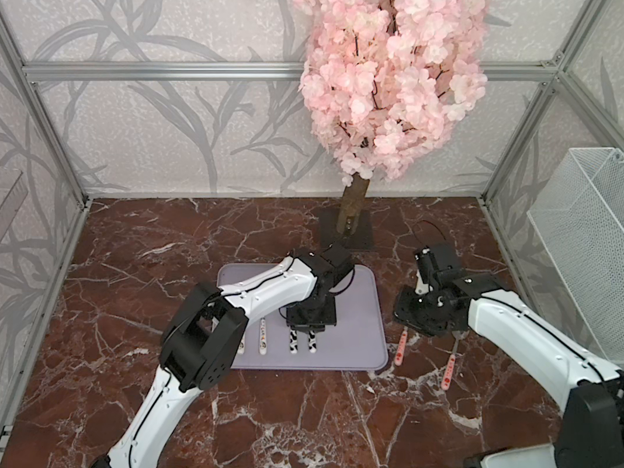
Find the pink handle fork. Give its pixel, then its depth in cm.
(398, 361), 91.0 cm
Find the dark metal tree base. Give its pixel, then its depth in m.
(331, 238), 1.131 m
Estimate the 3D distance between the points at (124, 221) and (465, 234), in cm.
92.4
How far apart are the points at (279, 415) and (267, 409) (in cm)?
2.5
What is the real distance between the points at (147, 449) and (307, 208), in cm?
75.8
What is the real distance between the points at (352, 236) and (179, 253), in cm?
45.4
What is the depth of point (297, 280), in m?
0.683
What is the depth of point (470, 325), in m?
0.614
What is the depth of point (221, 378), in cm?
60.4
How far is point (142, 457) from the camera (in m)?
0.625
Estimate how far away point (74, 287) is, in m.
1.042
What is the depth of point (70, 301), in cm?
102.1
